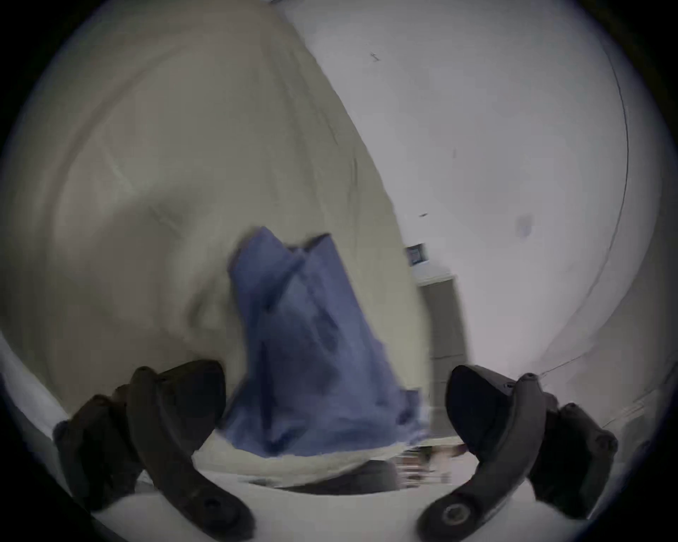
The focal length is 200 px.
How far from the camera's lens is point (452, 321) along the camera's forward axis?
3.922 ft

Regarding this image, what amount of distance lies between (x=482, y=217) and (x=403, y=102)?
0.882 metres

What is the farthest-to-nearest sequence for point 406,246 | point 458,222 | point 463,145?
point 406,246, point 458,222, point 463,145

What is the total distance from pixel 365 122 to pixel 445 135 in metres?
0.443

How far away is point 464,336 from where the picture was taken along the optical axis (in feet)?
3.571

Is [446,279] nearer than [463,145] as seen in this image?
No

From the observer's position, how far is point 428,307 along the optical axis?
1357 millimetres

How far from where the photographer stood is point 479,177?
93.0 cm

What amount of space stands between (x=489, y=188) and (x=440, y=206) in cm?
36.6

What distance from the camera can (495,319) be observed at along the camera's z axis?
179.2 centimetres

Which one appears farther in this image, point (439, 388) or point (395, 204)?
point (395, 204)

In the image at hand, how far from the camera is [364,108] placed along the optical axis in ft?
2.614

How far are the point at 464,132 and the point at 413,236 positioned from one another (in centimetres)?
76.1

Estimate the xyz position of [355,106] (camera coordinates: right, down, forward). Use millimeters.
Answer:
(80, -847, 796)

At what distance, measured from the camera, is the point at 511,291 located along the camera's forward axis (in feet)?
4.912

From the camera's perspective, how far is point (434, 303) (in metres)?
1.361

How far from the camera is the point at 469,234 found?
121.2cm

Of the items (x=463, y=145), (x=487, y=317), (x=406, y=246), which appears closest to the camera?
(x=463, y=145)

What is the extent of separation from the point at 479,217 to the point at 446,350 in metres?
0.904

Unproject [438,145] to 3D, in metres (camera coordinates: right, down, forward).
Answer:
(0.541, -0.692, 0.871)

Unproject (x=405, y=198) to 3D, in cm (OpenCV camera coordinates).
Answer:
(40.4, -45.1, 112.8)

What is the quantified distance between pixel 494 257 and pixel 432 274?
0.556 meters

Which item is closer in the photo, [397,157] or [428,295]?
[397,157]
